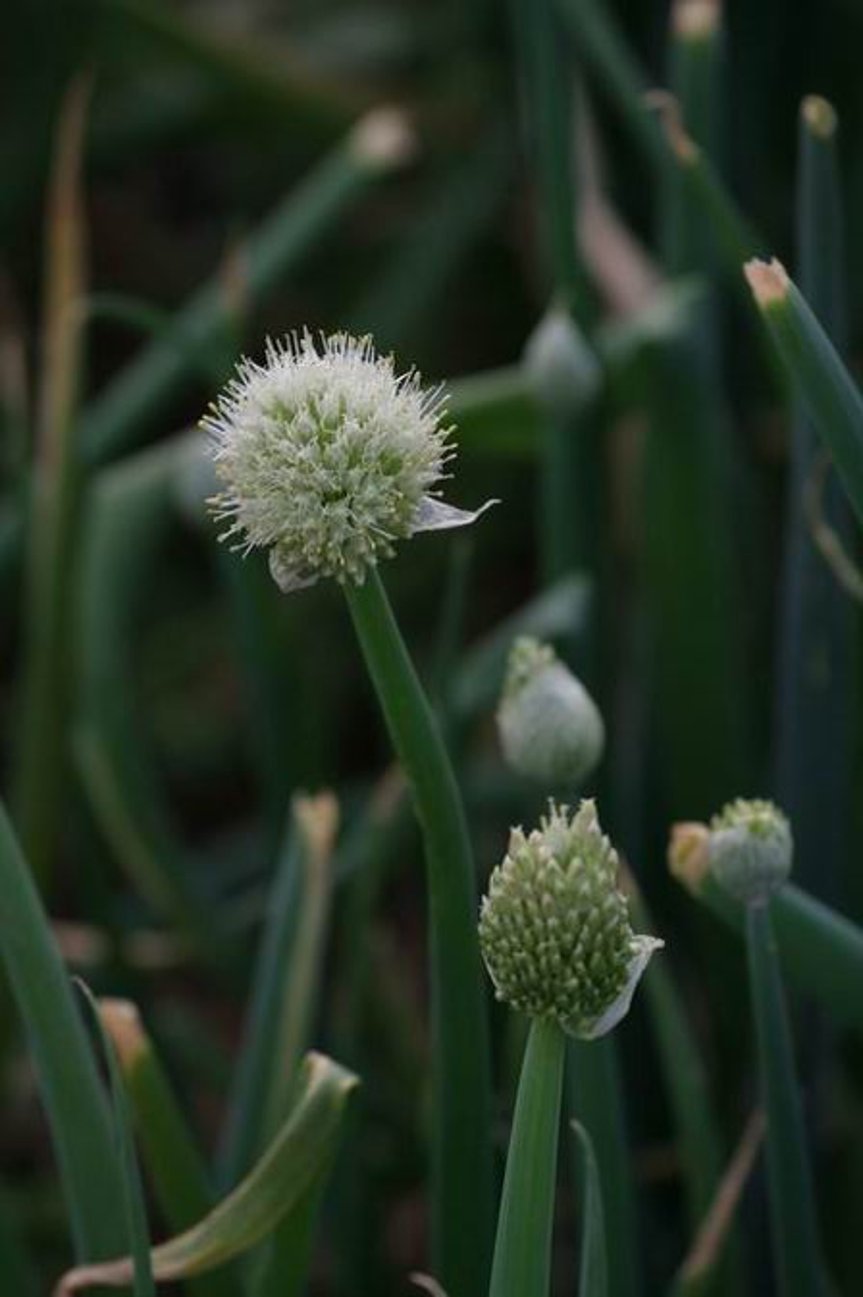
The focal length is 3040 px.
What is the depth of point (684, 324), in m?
0.86
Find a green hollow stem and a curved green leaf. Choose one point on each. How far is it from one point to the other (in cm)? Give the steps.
Green hollow stem: pixel (804, 567), depth ≈ 74.8 cm
Curved green leaf: pixel (253, 1190), depth ≈ 58.3 cm
Offset across the image ≈ 17.6 cm
Depth offset = 74.8 - 58.3 = 16.5 cm
Distance = sqrt(offset across the image^2 + depth offset^2) = sqrt(17.6^2 + 16.5^2) = 24.1 cm
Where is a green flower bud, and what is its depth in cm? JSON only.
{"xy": [563, 926], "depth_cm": 48.7}
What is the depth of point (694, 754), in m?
0.88
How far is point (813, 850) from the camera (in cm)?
76.0
